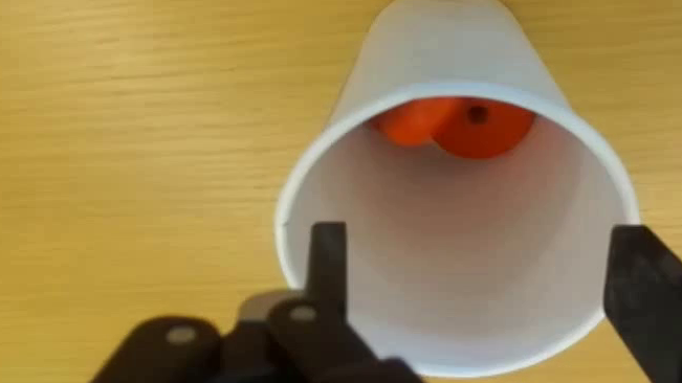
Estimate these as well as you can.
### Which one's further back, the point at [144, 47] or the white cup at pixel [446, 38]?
My answer is the point at [144, 47].

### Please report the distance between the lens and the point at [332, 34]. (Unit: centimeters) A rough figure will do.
That's 27 centimeters.

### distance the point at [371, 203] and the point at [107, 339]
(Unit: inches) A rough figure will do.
My estimate is 8 inches.

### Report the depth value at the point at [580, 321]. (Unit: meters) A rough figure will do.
About 0.20 meters.

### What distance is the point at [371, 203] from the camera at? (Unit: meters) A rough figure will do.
Estimated at 0.24 meters.

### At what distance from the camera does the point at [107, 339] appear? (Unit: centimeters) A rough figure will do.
Roughly 38 centimeters from the viewpoint.

